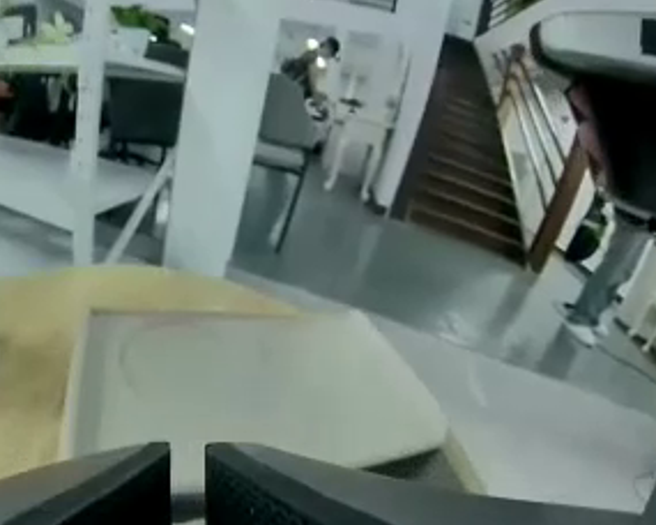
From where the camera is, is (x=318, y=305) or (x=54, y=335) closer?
(x=54, y=335)

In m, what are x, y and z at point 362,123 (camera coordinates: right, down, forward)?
(0.371, -1.301, 3.351)

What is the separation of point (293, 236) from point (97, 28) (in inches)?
61.24

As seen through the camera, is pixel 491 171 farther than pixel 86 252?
Yes

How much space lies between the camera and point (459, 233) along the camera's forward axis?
3.26 meters

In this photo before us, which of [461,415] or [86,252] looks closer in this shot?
[86,252]

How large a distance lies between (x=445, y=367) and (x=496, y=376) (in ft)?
0.84

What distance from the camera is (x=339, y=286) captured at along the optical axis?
1649 millimetres

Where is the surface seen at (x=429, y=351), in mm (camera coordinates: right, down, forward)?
(400, 334, 1406)

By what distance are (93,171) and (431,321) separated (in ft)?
4.91

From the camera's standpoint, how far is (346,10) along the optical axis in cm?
592.9

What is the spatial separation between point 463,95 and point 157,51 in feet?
15.30

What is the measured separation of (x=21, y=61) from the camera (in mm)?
556

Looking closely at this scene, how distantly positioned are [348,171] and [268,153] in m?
2.86

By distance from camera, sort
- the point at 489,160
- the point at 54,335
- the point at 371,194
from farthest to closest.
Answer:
the point at 489,160 > the point at 371,194 > the point at 54,335

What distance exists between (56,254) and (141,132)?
68.2 cm

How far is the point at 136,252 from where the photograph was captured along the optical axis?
1421 mm

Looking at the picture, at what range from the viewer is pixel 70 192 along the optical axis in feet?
2.80

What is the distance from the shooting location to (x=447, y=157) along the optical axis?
12.677 feet

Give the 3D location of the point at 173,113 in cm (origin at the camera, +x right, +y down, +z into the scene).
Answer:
(-62.1, -66.0, 134.0)

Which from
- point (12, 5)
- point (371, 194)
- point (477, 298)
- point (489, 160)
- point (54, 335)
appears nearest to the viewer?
point (54, 335)

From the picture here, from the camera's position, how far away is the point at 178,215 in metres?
1.17

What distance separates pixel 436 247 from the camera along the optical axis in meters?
2.73
